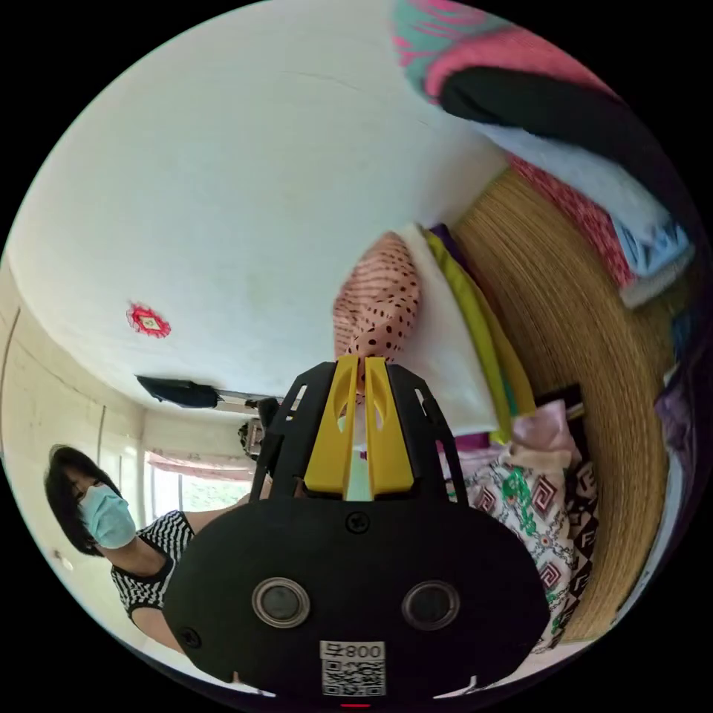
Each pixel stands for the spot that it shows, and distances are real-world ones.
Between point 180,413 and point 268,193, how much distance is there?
3520mm

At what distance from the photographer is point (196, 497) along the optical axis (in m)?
2.38

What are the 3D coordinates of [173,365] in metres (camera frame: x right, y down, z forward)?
(-1.292, 0.023, 1.103)

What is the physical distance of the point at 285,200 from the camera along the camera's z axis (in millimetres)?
363

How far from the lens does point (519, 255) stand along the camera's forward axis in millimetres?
288

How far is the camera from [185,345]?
0.91 m

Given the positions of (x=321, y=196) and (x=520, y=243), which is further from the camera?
(x=321, y=196)

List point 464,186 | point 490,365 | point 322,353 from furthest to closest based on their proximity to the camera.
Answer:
1. point 322,353
2. point 464,186
3. point 490,365

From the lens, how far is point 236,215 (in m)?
0.38

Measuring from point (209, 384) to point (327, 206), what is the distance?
1666 mm

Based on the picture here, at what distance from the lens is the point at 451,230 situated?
45.0cm

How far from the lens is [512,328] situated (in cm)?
31.5

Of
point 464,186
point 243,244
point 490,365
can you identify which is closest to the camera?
point 490,365

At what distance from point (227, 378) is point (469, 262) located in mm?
1589

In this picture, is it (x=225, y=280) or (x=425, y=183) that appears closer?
(x=425, y=183)

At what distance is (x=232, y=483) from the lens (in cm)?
272.5

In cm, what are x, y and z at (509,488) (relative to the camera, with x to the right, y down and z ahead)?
(21.4, 18.1, 22.0)

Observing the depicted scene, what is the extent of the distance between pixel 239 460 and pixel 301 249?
3480mm

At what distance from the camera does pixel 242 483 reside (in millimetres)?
2787

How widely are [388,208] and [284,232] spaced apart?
0.26 m

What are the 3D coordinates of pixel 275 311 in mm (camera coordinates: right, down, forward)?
(-319, -190, 742)

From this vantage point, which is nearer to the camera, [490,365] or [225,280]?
[490,365]

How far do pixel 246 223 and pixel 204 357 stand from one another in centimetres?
96.4
